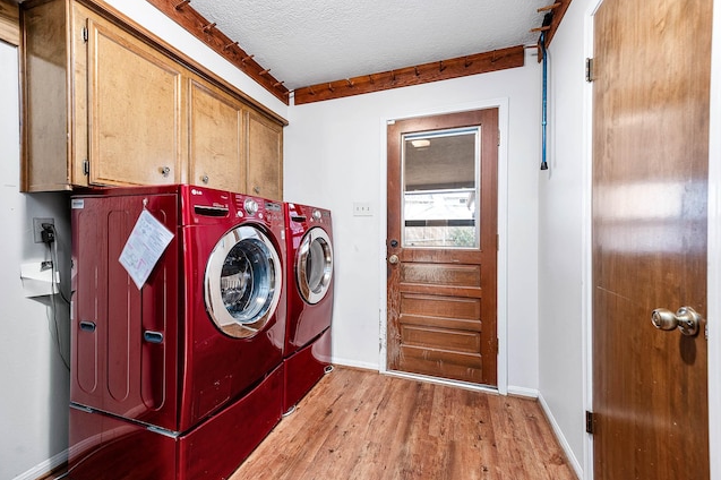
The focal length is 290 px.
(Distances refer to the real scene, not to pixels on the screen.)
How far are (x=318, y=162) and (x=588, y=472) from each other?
2457 millimetres

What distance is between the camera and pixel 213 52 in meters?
1.86

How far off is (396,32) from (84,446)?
268cm

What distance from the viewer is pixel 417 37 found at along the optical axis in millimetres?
1887

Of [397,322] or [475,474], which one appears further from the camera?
[397,322]

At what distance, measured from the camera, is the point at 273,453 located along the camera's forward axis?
4.80 feet

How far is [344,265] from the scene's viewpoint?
7.99 ft

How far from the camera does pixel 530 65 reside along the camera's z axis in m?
1.97

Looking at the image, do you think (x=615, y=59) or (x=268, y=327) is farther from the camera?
(x=268, y=327)

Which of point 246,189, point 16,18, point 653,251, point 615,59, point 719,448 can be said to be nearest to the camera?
point 719,448

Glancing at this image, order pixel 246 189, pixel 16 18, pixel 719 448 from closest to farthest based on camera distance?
pixel 719 448, pixel 16 18, pixel 246 189

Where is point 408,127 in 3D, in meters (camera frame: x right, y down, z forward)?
(0.36, -0.87, 2.25)

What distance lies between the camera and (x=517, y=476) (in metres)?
1.33

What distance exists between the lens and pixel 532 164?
1.96 metres

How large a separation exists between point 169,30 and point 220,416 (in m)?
1.96

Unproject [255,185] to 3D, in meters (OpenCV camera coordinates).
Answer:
(-0.81, -0.42, 2.24)

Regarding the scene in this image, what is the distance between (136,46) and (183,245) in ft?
3.61

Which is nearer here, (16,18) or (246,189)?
(16,18)

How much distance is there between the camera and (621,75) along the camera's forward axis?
3.27 ft

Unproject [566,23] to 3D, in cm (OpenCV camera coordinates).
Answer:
(105, -111, 150)

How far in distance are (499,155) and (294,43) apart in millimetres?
1578

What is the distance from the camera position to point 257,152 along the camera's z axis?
2262mm

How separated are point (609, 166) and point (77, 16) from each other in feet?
7.05
